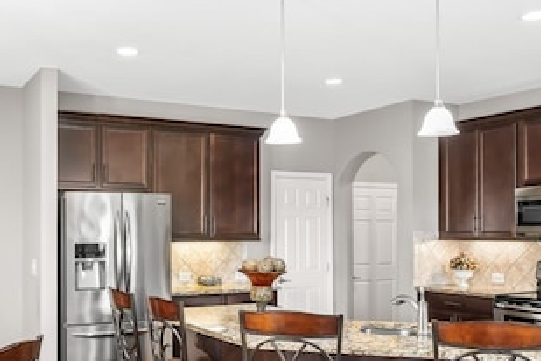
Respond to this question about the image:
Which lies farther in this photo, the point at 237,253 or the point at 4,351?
the point at 237,253

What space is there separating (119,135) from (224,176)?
1169 mm

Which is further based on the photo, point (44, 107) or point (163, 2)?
point (44, 107)

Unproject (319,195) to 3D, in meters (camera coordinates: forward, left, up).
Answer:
(7.12, -0.52, -0.18)

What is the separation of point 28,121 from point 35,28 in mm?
1421

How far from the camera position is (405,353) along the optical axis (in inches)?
112

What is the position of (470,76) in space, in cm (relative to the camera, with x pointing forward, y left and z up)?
(552, -160, 83)

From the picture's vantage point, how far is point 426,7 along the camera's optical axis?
387cm

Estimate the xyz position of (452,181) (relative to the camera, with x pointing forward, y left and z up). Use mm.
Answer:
(6386, -1726, -26)

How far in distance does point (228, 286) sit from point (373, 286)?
2112 millimetres

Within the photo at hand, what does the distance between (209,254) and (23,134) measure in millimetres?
2143

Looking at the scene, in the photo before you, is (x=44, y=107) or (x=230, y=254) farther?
(x=230, y=254)

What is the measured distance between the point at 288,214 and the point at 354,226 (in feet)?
3.10

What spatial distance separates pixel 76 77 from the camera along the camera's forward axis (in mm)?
5099

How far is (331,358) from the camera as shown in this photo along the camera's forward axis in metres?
2.94

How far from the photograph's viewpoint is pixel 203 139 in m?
6.10

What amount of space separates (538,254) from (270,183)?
8.52 ft

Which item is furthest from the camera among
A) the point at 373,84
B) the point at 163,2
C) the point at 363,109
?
the point at 363,109

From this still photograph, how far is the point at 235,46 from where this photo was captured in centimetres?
446

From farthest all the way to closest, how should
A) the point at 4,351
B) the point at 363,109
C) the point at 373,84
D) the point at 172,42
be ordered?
the point at 363,109
the point at 373,84
the point at 172,42
the point at 4,351

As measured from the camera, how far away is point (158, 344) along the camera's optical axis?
345 centimetres

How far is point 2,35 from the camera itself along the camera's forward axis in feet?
13.1

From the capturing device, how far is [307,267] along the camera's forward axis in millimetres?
6942
